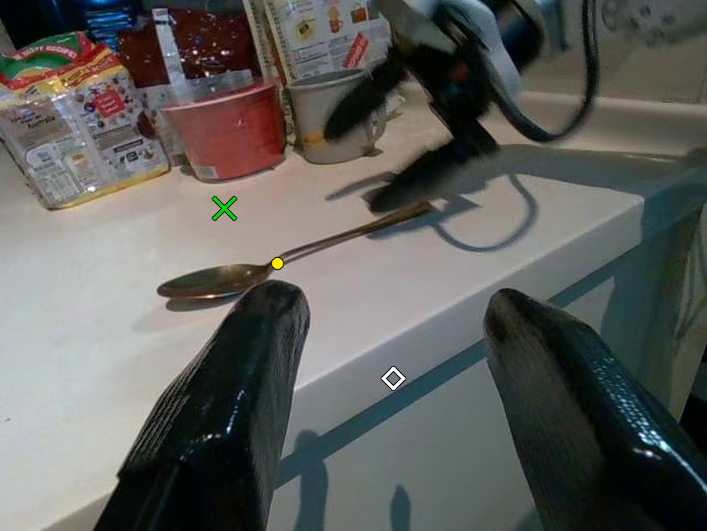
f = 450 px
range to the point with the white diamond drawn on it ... 23 centimeters
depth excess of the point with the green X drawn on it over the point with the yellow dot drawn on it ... 11 centimeters
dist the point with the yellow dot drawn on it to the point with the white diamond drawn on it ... 12 centimeters
